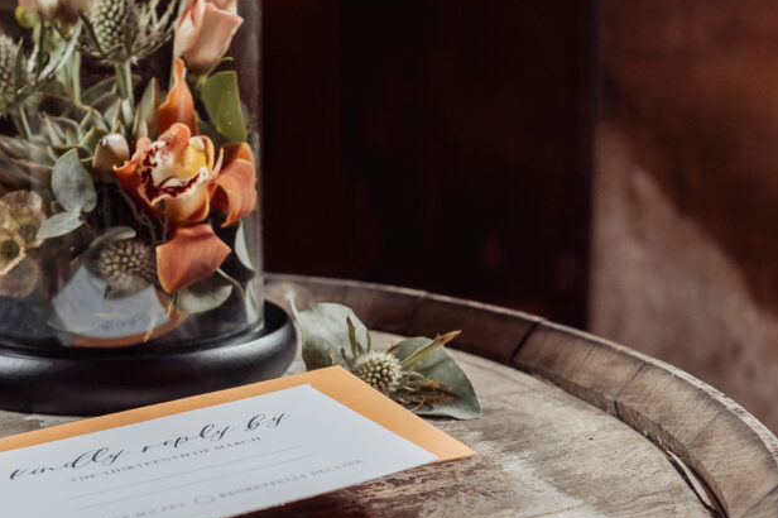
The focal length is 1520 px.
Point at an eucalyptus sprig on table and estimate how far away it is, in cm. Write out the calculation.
Position in the image: (390, 367)
Opposite edges: (294, 316), (480, 406)
Size in pixels = √((480 - 294)² + (406 - 316)²) = 207 px
Physical size ≈ 7.5 cm
Depth = focal length × physical size / size in pixels = 1520 × 7.5 / 207 = 55.1 cm
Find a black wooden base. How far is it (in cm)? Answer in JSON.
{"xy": [100, 369], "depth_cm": 52.5}
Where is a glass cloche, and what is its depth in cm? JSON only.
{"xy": [95, 29], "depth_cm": 51.9}
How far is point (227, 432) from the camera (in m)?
0.49
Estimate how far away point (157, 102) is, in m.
0.52
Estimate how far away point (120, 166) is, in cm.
51.5
